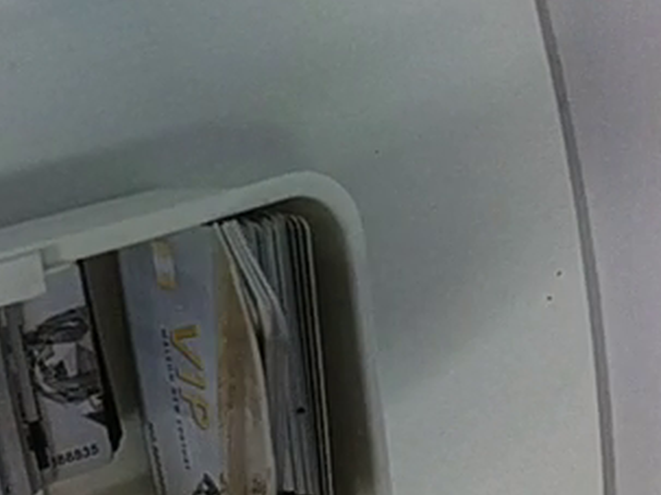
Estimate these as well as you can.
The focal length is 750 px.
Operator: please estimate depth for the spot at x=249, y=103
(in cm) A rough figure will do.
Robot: 21 cm.
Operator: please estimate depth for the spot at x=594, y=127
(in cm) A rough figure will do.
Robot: 33 cm.
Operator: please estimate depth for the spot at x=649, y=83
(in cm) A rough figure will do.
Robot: 30 cm.
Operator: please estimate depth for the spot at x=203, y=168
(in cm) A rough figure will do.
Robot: 20 cm.
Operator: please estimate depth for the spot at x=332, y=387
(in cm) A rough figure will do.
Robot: 16 cm.
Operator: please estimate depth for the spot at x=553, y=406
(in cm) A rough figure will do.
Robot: 33 cm.
